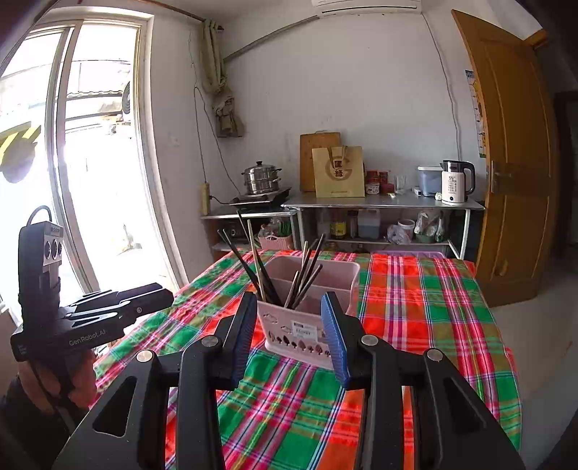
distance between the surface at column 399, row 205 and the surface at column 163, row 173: 143.6 cm
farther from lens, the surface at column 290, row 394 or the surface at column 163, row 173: the surface at column 163, row 173
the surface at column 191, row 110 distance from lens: 131.3 cm
